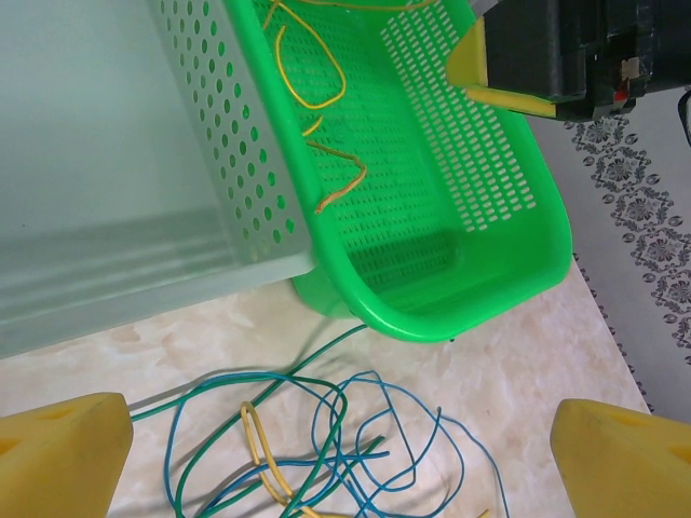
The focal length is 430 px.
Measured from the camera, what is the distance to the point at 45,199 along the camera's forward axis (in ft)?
0.77

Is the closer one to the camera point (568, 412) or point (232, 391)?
point (568, 412)

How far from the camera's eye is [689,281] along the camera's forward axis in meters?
0.54

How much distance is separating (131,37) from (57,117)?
0.09m

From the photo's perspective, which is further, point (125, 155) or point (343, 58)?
point (343, 58)

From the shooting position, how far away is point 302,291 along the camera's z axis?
292mm

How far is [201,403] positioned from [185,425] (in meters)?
0.01

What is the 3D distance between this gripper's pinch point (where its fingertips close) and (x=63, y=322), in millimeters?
116

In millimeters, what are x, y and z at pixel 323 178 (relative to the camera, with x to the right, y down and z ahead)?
(-12, -70, 352)

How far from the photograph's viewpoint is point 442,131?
42.2 centimetres

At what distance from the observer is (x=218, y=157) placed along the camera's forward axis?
0.918 ft

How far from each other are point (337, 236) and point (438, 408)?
199mm

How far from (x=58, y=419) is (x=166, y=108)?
0.27 m

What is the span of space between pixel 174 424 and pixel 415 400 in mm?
182

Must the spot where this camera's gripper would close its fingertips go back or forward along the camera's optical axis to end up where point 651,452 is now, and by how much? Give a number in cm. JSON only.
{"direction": "back", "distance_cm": 2.7}

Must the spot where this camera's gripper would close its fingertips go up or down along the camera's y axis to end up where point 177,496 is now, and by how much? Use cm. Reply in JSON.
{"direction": "down", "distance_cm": 8.7}

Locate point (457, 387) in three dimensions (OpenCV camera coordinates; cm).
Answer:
(10.2, 10.7, 36.2)

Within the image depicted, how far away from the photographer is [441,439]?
1.096 feet

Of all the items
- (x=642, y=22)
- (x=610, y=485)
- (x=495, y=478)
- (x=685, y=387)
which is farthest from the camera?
(x=685, y=387)

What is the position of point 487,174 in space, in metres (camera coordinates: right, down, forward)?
(0.140, -0.083, 0.399)

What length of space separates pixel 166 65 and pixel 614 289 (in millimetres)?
628

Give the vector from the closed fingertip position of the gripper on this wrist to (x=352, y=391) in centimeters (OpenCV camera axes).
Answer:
(0.9, 5.8, 21.1)

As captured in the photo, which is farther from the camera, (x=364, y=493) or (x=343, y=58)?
(x=343, y=58)

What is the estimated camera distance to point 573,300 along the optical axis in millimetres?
522

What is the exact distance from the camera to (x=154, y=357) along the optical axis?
240 millimetres

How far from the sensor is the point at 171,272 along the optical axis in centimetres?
25.9

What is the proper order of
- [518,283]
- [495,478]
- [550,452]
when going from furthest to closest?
[550,452], [495,478], [518,283]
